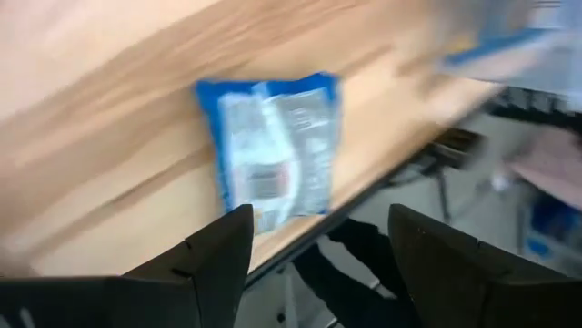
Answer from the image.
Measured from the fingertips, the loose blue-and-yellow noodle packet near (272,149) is 14.6 cm away.
